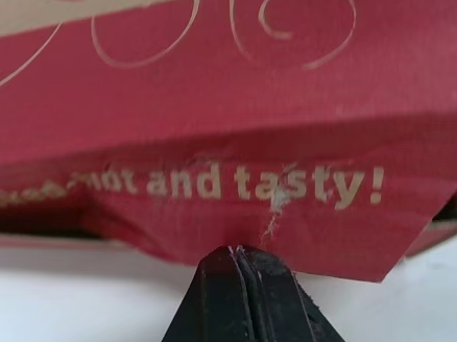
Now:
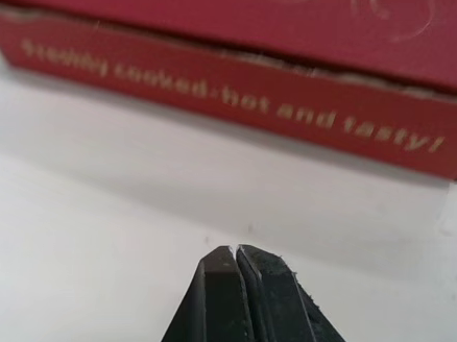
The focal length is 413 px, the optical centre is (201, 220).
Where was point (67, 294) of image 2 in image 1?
out of view
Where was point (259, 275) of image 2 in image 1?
on the gripper
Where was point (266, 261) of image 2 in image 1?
on the gripper
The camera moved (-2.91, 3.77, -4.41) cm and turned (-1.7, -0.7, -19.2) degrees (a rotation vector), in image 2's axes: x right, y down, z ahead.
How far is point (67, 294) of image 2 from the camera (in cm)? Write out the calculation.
In image 1: out of view, so can't triangulate
Depth ≈ 15.0 cm
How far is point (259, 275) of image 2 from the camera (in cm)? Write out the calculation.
In image 1: it moves with the camera, so can't triangulate
Depth ≈ 7.6 cm
